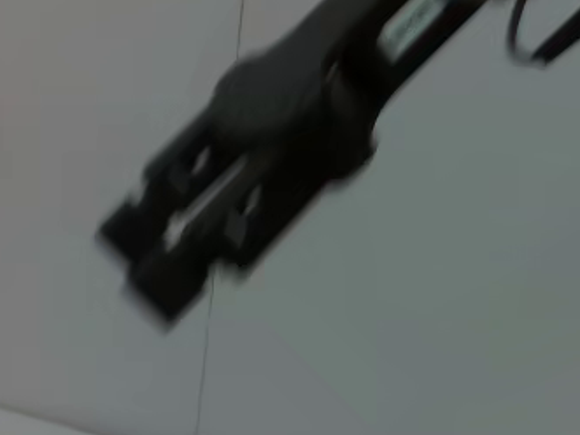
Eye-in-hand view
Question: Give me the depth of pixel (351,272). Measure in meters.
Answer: 0.898 m.

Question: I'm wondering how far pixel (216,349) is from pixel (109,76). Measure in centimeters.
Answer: 29.9 cm.

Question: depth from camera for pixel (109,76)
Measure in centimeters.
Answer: 106.5 cm.

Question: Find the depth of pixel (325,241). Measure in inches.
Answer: 36.0 in.

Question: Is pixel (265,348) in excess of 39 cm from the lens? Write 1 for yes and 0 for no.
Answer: 1

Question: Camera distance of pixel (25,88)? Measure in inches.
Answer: 44.3 in.

